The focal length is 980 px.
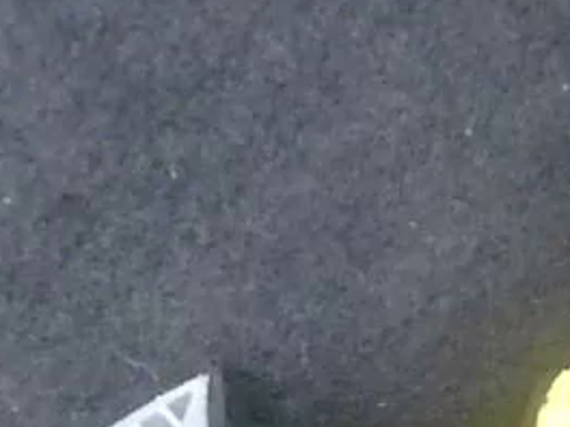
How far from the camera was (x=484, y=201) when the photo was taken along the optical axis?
4.89 inches

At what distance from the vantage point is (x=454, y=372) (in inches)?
5.00

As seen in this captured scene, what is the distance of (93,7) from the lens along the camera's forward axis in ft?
0.39

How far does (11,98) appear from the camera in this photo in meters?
0.12

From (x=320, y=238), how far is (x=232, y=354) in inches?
0.74

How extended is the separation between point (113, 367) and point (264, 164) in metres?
0.03

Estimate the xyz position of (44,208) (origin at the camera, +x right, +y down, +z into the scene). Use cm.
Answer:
(-3.0, -0.1, 12.2)

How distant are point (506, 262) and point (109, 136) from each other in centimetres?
5.2

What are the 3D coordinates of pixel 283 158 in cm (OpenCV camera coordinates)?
(0.0, -0.7, 12.3)

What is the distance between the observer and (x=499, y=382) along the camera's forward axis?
0.417ft

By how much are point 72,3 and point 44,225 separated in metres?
0.03

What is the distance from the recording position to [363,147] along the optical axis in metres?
0.12

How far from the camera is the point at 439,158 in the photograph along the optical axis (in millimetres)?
123

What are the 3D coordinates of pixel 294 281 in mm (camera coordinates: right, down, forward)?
(1, 9, 125)

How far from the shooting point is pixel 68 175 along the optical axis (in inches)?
4.80

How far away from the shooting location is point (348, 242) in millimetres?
124

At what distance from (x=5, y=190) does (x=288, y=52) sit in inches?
1.52

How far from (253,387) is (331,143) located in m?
0.03
